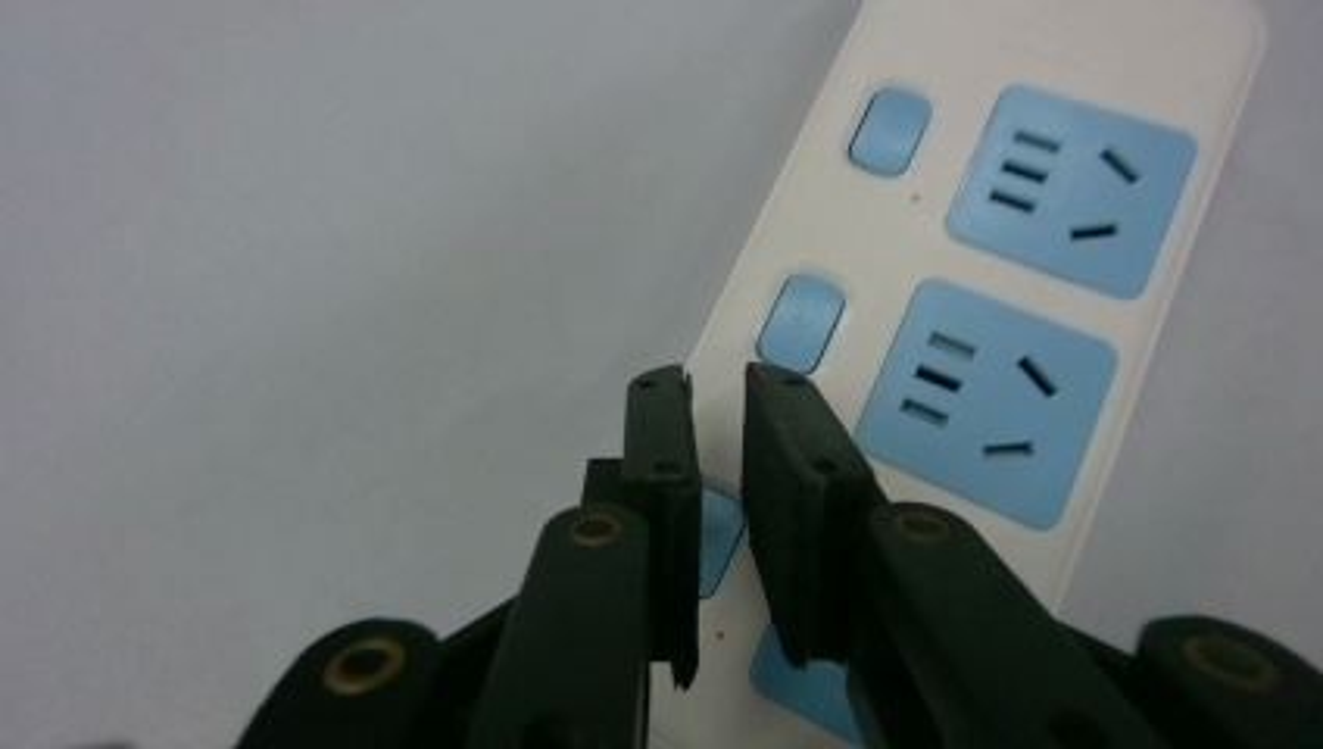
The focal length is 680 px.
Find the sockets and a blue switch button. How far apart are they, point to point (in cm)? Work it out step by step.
Sockets: pixel (987, 404), depth ≈ 11.4 cm
Blue switch button: pixel (800, 319), depth ≈ 12.3 cm
Difference across the image ≈ 3.3 cm
Depth difference = 12.3 - 11.4 = 0.9 cm
Distance = sqrt(difference across the image^2 + depth difference^2) = sqrt(3.3^2 + 0.9^2) = 3.4 cm
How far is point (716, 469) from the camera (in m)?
0.099
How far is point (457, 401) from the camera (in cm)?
16.2
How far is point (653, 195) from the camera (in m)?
0.168
